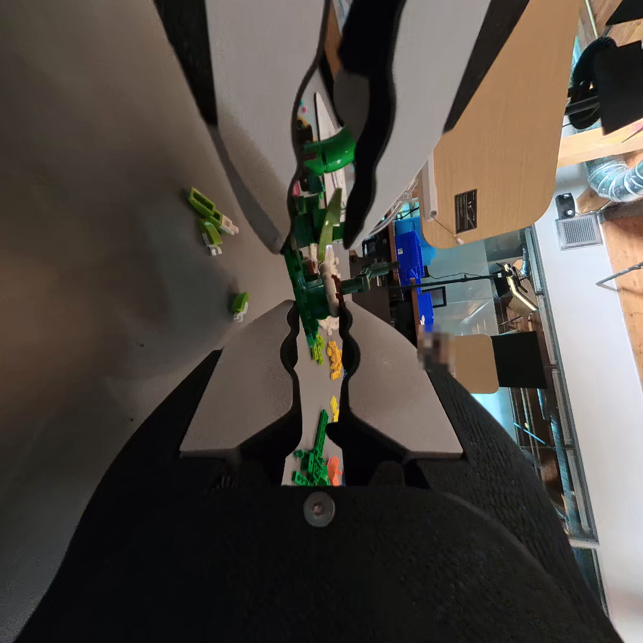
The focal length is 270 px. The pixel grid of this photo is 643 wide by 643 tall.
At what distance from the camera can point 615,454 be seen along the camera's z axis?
292.8 cm

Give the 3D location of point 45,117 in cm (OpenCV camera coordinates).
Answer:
(-9.8, -7.2, 9.6)

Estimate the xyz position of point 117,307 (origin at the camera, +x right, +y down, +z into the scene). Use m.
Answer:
(-0.085, -0.006, 0.112)

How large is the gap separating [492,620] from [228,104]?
0.376 feet

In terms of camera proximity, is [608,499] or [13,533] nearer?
[13,533]

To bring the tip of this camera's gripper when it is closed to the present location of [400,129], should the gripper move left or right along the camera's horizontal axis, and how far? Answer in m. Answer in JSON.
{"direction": "right", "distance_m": 0.026}

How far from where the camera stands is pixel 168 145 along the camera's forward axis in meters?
0.15

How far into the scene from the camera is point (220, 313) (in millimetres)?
173

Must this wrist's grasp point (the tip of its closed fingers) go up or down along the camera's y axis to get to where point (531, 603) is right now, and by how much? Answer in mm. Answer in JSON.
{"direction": "down", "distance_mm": 49}

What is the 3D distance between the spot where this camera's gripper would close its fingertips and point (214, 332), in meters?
0.07

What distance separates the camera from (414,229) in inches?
83.37

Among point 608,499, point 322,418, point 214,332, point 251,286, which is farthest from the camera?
point 608,499

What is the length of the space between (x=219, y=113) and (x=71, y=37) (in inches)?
3.82

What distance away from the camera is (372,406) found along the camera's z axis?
2.94 inches

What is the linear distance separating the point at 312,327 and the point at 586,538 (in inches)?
186.12

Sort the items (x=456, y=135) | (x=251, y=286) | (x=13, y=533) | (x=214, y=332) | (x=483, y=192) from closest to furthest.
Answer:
(x=13, y=533)
(x=214, y=332)
(x=251, y=286)
(x=456, y=135)
(x=483, y=192)

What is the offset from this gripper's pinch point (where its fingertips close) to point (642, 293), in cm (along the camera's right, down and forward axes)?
(356.6, -30.6, 285.1)

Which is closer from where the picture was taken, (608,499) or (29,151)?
(29,151)

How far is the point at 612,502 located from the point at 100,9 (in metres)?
4.71

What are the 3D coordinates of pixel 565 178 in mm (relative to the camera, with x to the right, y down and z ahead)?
(3064, -1796, 3392)

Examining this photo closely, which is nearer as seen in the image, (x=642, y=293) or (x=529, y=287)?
(x=529, y=287)

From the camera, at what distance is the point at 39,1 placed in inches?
3.83

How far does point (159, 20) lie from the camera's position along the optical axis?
0.15m

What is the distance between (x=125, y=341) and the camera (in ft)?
0.38

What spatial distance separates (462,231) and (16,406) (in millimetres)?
595

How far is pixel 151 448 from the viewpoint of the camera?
2.52 inches

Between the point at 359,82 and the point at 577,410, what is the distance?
4334mm
